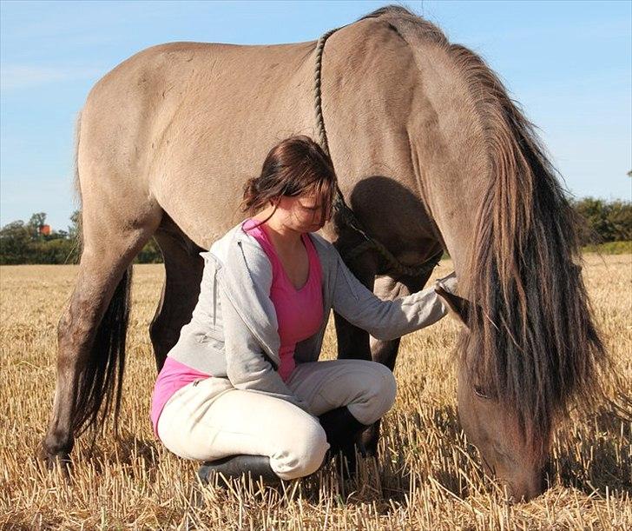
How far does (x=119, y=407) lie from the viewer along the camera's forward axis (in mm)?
5473

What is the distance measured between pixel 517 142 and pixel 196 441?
182cm

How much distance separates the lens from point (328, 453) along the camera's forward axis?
3953 millimetres

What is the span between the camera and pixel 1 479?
172 inches

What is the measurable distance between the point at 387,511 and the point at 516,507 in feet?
1.85

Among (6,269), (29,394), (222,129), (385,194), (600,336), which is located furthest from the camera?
(6,269)

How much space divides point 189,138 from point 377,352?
1.63 m

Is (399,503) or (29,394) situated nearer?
(399,503)

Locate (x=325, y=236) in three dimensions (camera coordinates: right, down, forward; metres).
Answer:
(0.05, -0.14, 4.31)

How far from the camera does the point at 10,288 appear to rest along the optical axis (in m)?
23.7

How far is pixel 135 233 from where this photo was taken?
5445mm

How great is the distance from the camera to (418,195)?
4059 mm

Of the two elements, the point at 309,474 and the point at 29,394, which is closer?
the point at 309,474

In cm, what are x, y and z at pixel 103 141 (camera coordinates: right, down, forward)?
(-135, -79, 552)

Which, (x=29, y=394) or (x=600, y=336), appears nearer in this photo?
(x=600, y=336)

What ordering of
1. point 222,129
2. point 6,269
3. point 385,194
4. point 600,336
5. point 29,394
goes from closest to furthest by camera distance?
point 600,336 < point 385,194 < point 222,129 < point 29,394 < point 6,269

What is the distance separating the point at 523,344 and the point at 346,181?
52.6 inches

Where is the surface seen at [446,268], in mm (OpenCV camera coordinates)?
(3989, 80, 26594)

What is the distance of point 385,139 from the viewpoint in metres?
4.08

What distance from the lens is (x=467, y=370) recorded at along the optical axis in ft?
11.4

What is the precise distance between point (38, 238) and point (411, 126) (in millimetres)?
55799

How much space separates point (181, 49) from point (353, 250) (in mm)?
2150

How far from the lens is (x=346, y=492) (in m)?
3.92
